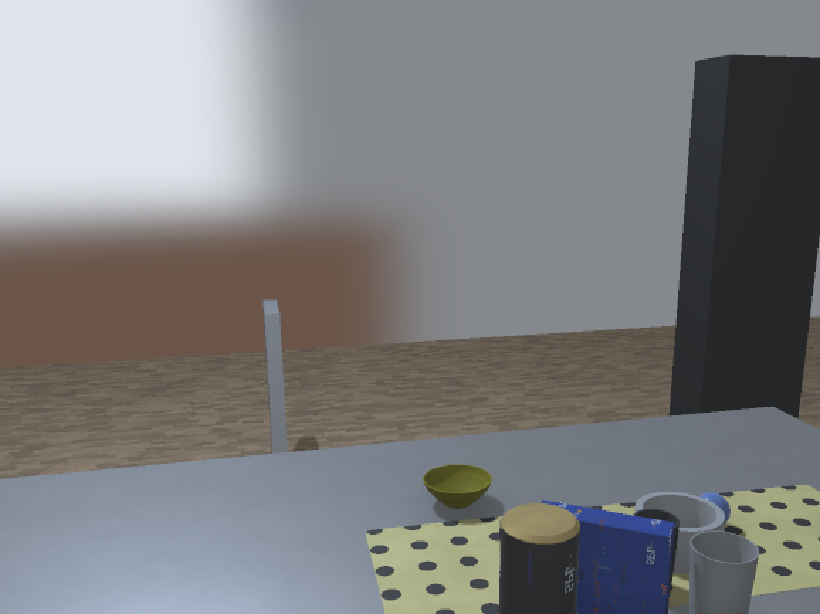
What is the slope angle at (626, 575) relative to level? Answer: 90 deg
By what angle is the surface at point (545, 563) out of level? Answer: 90 deg
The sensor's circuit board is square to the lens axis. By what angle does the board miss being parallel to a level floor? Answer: 78 deg
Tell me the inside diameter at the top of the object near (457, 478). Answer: 8.0 cm
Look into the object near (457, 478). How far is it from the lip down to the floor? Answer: 2.9 cm
